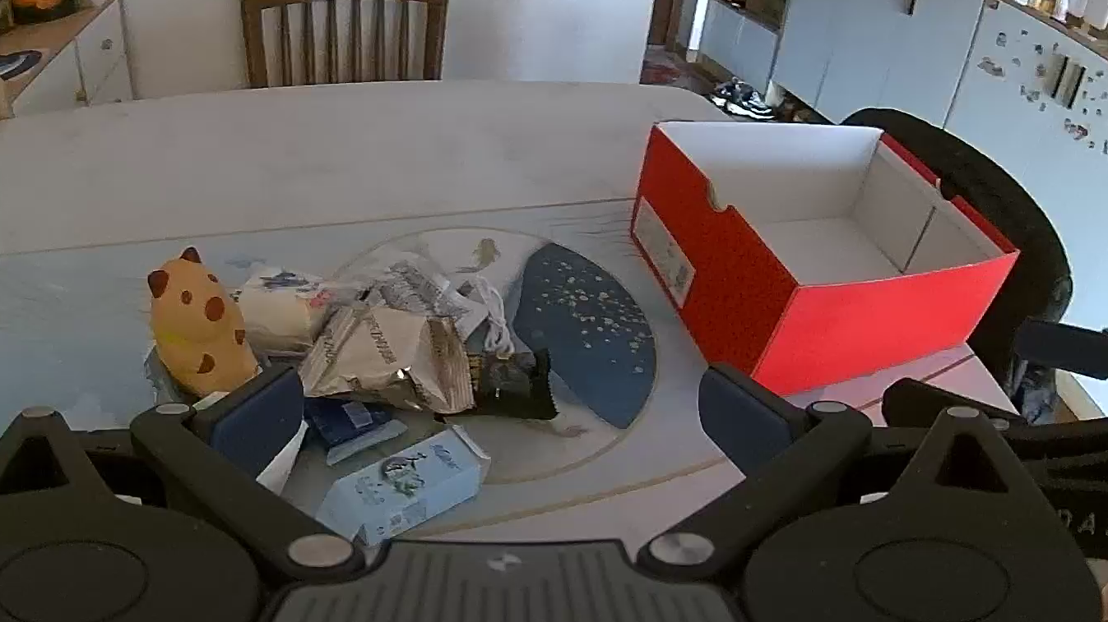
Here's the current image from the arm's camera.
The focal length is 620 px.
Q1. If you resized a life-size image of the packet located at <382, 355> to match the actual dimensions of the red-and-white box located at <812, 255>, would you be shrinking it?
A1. No.

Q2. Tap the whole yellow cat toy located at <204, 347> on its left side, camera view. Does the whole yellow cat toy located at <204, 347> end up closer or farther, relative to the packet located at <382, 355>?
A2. Closer.

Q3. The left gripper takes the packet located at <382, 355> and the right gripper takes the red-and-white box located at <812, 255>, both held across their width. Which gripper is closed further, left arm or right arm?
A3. Left arm.

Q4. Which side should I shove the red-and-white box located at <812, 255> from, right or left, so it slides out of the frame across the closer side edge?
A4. Left.

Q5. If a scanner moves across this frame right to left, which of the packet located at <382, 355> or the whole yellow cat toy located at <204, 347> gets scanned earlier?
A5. The packet.

